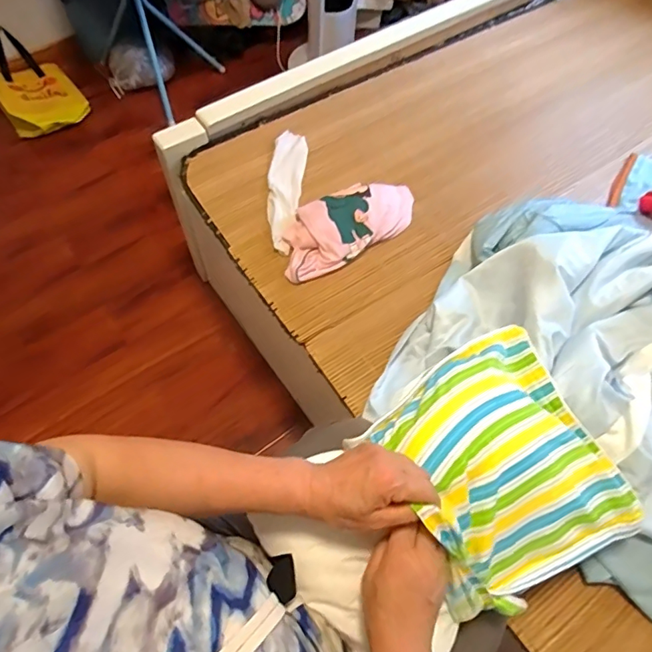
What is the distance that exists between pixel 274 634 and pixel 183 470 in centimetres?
15.6

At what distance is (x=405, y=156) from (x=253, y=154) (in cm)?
32.0

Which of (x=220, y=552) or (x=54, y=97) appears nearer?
(x=220, y=552)

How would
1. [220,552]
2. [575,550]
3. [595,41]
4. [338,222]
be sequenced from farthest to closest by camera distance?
[595,41], [338,222], [575,550], [220,552]

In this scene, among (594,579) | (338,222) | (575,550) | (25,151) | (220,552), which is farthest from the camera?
(25,151)

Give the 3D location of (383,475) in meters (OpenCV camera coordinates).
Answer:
(0.051, 0.133, 0.433)

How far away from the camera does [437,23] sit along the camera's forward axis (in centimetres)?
116.0

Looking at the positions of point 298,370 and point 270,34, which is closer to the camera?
point 298,370

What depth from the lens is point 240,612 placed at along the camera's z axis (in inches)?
12.63

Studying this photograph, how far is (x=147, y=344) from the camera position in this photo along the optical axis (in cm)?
125.8

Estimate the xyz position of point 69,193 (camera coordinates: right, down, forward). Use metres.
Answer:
(-0.741, -0.383, 1.416)

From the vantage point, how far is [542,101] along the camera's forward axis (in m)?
1.15

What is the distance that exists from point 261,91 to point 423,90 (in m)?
0.37

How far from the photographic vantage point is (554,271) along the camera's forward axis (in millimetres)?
733

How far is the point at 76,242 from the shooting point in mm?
1374

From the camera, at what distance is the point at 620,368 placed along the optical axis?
703mm

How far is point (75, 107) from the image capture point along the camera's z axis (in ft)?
5.28

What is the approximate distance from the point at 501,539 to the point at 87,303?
1.15 m

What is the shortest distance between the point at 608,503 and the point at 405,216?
0.59 meters

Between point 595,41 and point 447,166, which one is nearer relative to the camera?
point 447,166

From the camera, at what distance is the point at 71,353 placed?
1219 millimetres

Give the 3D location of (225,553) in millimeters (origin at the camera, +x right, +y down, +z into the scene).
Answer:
(-74, 168, 361)

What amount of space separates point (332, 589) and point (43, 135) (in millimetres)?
1642
